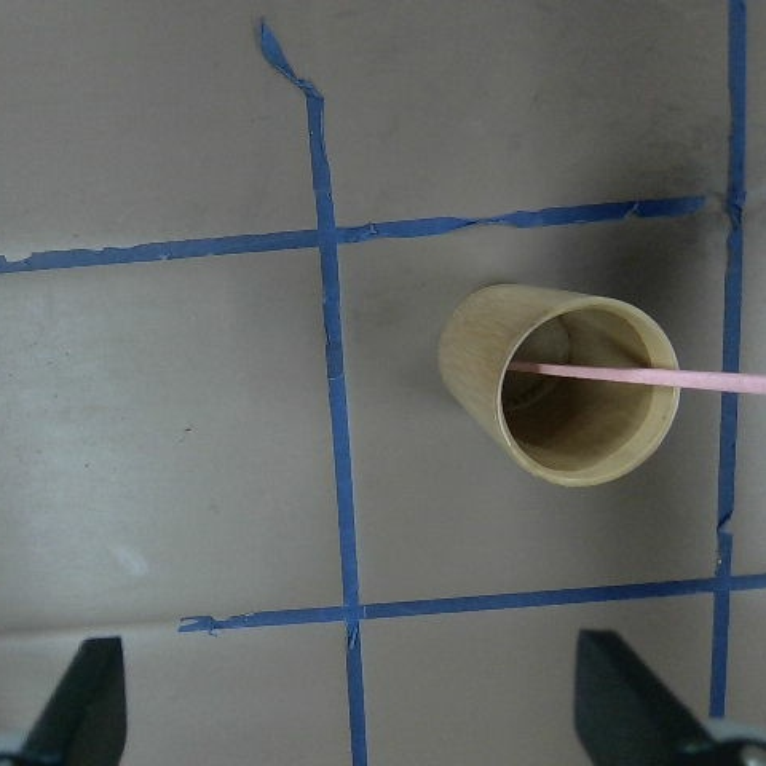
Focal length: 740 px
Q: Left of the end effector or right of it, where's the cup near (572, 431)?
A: right
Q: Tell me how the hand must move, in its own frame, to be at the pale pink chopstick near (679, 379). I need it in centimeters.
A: right 15.1 centimeters / up 4.6 centimeters / forward 15.4 centimeters
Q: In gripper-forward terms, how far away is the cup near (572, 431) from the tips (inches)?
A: 8.7 inches
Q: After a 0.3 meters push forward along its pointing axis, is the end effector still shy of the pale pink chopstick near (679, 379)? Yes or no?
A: no
